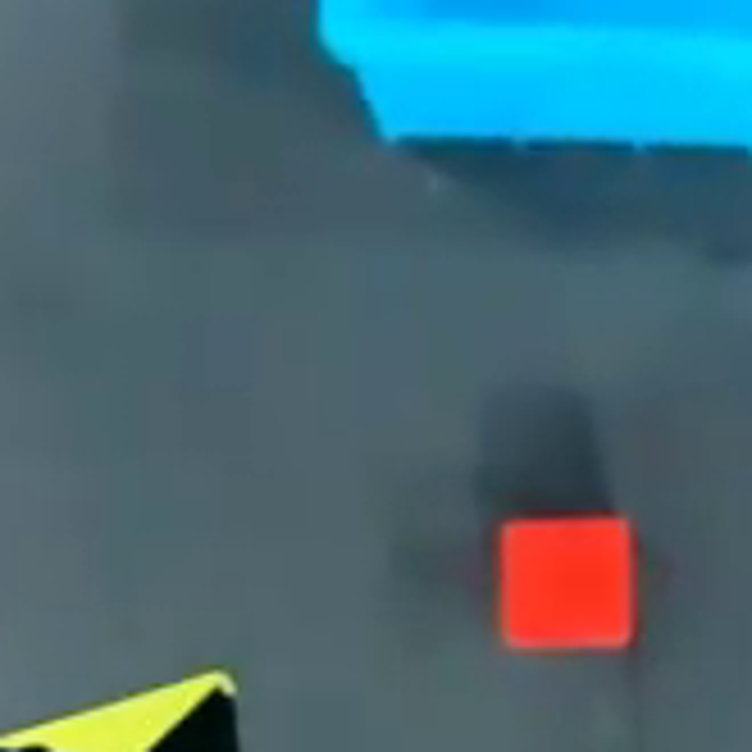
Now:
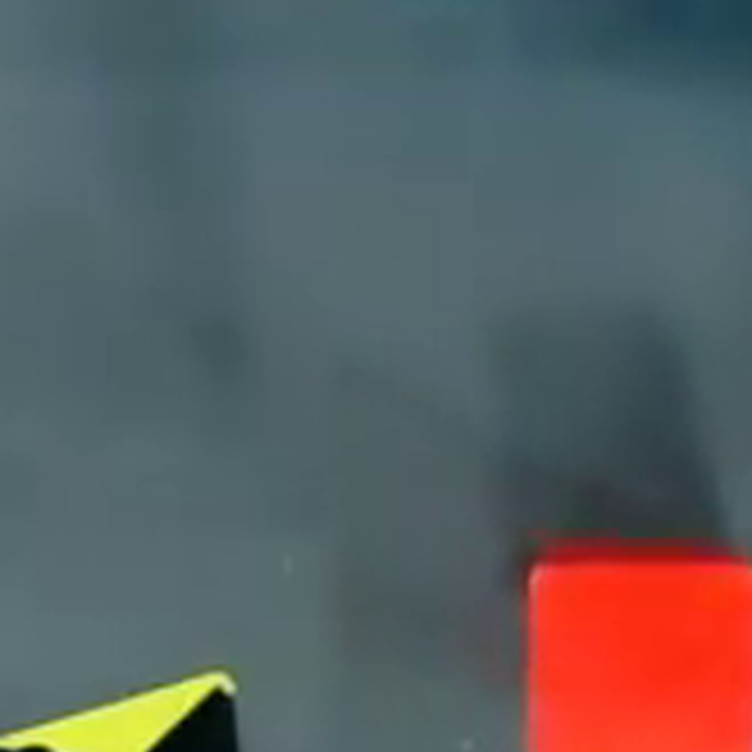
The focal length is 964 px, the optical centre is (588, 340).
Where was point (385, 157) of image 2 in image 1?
[406, 294]
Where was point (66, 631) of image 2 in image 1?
[208, 588]
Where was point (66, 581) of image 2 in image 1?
[209, 556]
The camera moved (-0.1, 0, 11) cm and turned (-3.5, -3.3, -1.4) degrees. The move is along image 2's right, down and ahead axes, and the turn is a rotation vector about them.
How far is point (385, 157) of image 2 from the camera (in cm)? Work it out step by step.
In image 1: (406, 294)
Lens distortion: small
Without the rotation = (406, 294) rotated by (3.5, 3.3, 1.4) degrees = (464, 232)
Disparity in x = 464 − 385 = 79 px
Pixels from centre = 464 − 588 = -124 px
Depth = (focal length × move right − pixels from centre × move ahead) ÷ disparity = (964 × (-0.1) − (-124) × 11) ÷ 79 = (-96.4 − (-1364)) ÷ 79 = 1267.6 ÷ 79 = 16.0 cm
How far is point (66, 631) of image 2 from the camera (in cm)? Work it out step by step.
In image 1: (208, 588)
Lens distortion: too large to triangulate
Depth ≈ 14.4 cm
